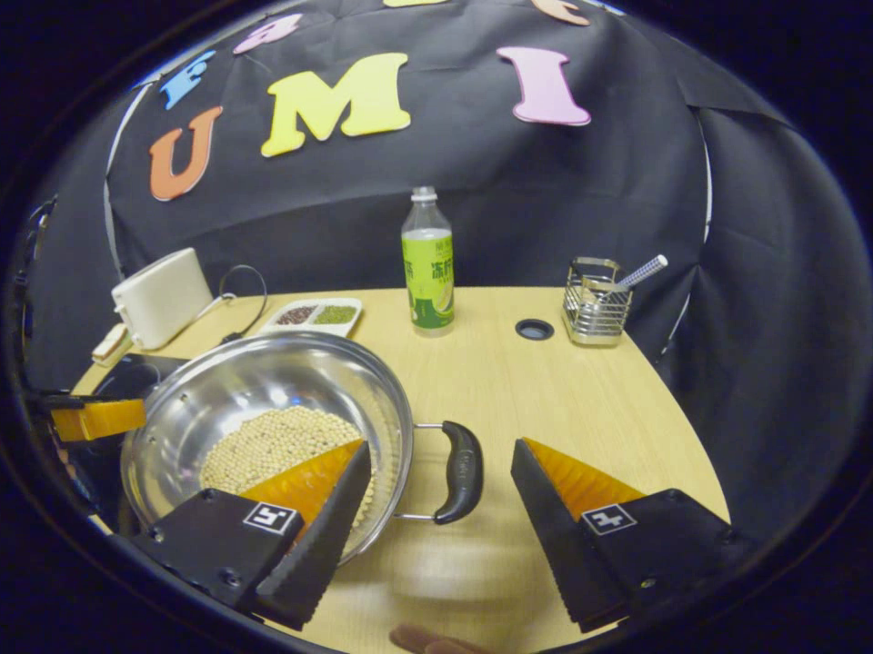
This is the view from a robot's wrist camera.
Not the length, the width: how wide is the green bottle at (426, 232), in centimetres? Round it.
My estimate is 6 cm.
